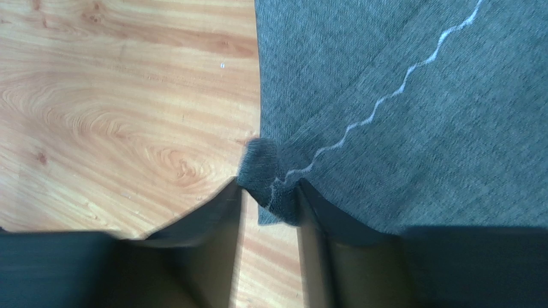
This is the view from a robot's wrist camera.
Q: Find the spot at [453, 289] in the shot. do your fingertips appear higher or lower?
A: higher
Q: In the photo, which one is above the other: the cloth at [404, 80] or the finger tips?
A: the cloth at [404, 80]
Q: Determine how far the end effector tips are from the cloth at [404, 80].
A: 9.3 cm
